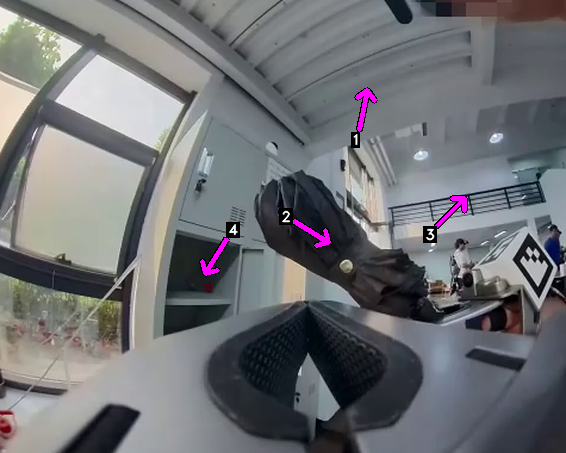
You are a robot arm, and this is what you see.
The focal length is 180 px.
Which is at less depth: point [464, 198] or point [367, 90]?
Of point [367, 90] and point [464, 198], the one nearer the lens is point [367, 90].
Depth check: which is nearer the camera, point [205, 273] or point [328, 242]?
Of point [328, 242] and point [205, 273], the one nearer the lens is point [328, 242].
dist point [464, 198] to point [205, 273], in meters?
Measured in 3D, the distance from point [464, 198] to point [205, 273] is 6.51 m.
